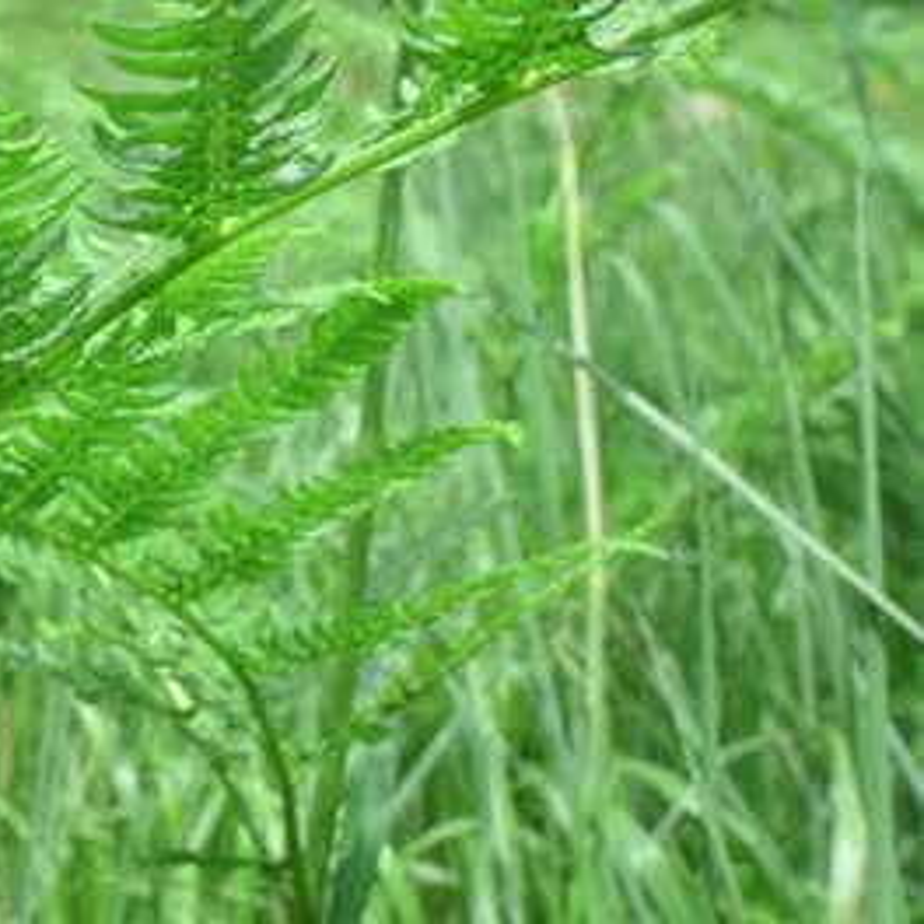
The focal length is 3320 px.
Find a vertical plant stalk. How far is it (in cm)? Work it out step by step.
Location: (582, 432)
Opposite edges: (561, 89), (596, 782)
Span in pixels = sqrt((596 - 561)^2 + (782 - 89)^2) = 694 px
Physical span ≈ 11.2 cm
Distance from the camera = focal length * physical span / span in pixels = 3320 * 11.2 / 694 = 53.6 cm
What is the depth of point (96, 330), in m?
0.329
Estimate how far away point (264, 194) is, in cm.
31.9
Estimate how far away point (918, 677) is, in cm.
63.1
